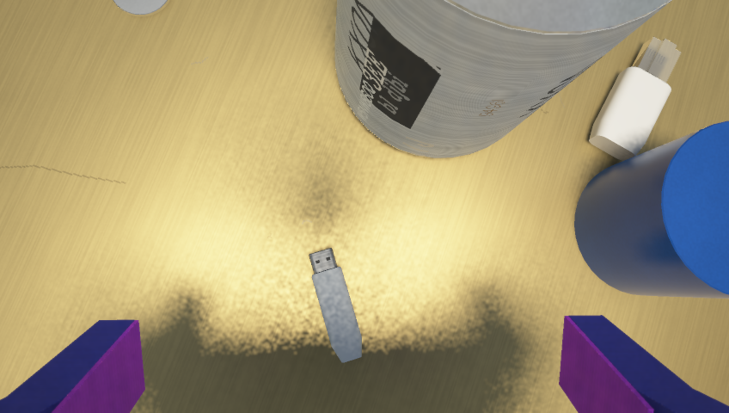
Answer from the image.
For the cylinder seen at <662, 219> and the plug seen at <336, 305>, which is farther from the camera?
The plug
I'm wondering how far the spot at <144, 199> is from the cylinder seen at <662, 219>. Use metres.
0.161 metres
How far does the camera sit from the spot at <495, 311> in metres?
0.199 metres
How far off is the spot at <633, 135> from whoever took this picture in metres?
0.199 metres
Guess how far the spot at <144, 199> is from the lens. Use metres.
0.195 metres
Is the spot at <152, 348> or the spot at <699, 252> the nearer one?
The spot at <699, 252>
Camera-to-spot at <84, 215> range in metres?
0.193 metres
